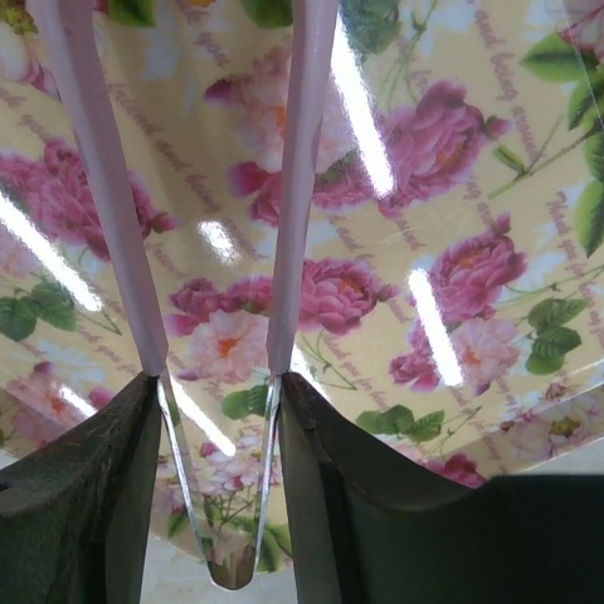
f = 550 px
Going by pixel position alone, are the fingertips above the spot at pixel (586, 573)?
Yes.
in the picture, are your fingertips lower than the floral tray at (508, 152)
Yes.
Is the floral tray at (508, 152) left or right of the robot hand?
Hmm, right.
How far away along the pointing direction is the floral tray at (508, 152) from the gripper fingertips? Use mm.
40 millimetres or so.
